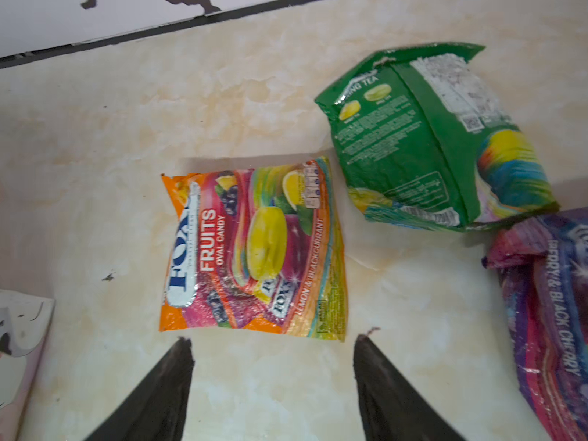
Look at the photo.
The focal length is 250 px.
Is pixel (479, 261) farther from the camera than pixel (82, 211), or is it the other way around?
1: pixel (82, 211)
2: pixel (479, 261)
1
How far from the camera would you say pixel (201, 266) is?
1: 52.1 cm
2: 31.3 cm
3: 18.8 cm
3
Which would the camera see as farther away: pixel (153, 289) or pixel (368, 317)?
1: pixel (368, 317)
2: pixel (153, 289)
2
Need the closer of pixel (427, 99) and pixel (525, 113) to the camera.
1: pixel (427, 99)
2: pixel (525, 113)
1
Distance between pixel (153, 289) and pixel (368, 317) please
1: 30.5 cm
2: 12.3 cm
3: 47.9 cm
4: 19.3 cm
4
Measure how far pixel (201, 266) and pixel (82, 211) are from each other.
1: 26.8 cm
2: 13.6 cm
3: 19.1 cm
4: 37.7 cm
3
